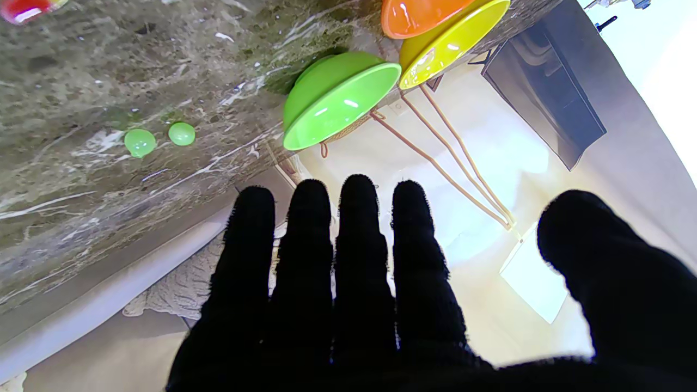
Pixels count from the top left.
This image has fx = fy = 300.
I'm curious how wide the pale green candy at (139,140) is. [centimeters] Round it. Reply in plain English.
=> Best guess: 2cm.
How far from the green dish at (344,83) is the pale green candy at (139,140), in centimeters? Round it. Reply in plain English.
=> Looks like 17cm.
